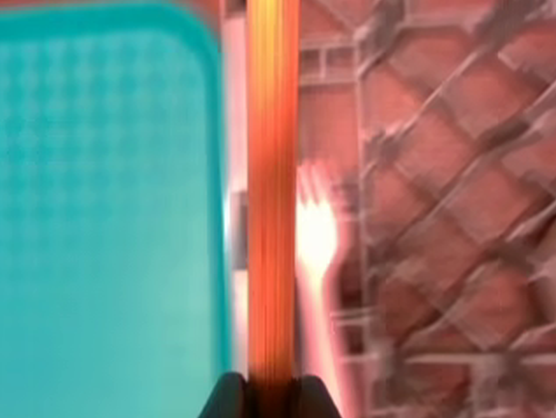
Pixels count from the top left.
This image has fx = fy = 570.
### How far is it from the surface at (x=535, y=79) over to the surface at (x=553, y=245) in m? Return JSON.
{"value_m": 0.085}

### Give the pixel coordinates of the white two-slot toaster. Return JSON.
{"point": null}

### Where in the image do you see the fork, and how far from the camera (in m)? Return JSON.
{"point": [318, 260], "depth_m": 0.266}

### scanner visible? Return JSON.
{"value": false}

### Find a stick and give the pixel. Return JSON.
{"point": [270, 95]}

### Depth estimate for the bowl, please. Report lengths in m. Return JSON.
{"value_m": null}

